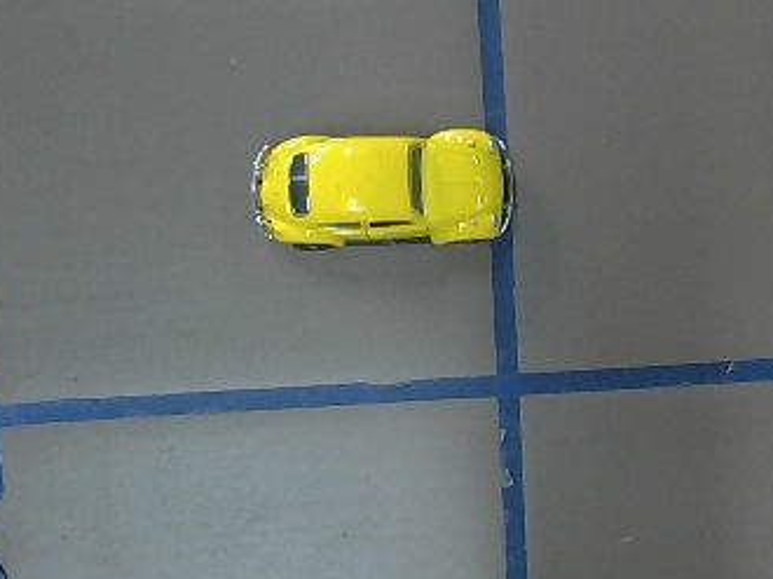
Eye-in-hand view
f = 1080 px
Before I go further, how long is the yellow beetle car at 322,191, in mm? 111 mm
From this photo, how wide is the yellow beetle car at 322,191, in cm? 4.4 cm
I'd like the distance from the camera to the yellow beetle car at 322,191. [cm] 45.0 cm
